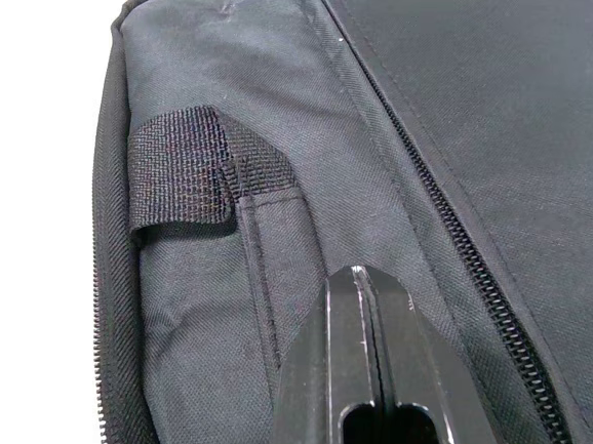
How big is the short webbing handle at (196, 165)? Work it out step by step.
True size ≈ 4.8 cm
Endpoints: (128, 171), (285, 159)
Apparent size = √((285 - 128)² + (171 - 159)²) = 157 px
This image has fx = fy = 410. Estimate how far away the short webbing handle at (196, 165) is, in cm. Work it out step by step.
Depth = focal length × true size / apparent size = 410 × 4.8 / 157 = 12.5 cm
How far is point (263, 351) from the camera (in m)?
0.093
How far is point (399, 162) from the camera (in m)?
0.117
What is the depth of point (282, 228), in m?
0.110
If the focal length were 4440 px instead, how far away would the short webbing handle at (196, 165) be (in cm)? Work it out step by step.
Depth = focal length × true size / apparent size = 4440 × 4.8 / 157 = 135.7 cm
